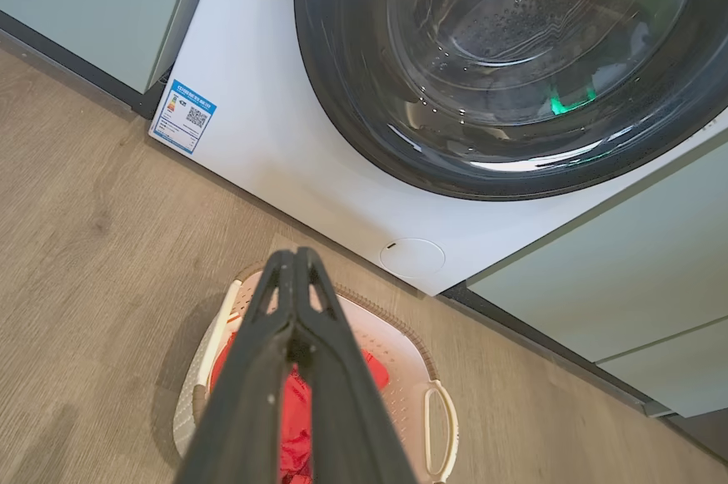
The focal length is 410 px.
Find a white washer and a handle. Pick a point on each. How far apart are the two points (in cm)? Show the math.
White washer: pixel (241, 118), depth ~ 59.3 cm
Handle: pixel (437, 476), depth ~ 43.2 cm
Gap in the image plane ~ 48.1 cm
Depth gap = 59.3 - 43.2 = 16.1 cm
Total distance = sqrt(gap in the image plane**2 + depth gap**2) = sqrt(48.1**2 + 16.1**2) = 50.7 cm
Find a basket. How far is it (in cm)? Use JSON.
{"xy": [386, 336], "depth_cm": 53.5}
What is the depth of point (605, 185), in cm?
56.1
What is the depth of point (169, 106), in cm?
60.2
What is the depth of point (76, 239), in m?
0.526
